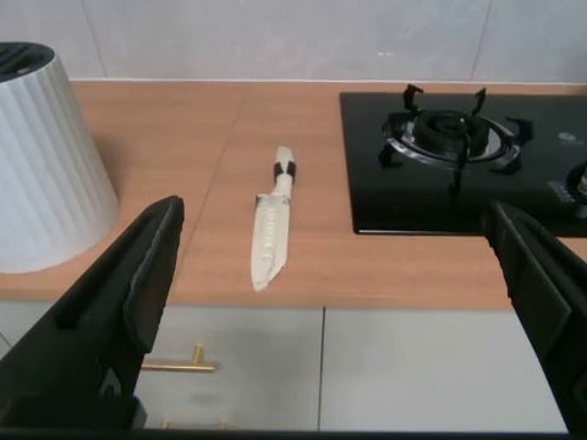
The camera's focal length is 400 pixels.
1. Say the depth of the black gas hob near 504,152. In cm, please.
~55.4 centimeters
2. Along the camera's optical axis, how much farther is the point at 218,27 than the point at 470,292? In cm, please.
~40.5 centimeters
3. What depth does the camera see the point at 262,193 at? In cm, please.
~49.9 centimeters
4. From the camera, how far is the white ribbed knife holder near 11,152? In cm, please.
~36.3 centimeters
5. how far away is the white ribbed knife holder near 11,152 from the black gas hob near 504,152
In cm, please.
~58.7 centimeters
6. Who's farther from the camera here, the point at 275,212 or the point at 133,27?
The point at 133,27
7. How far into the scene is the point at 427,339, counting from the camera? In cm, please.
~43.3 centimeters
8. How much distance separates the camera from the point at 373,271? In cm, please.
~40.8 centimeters
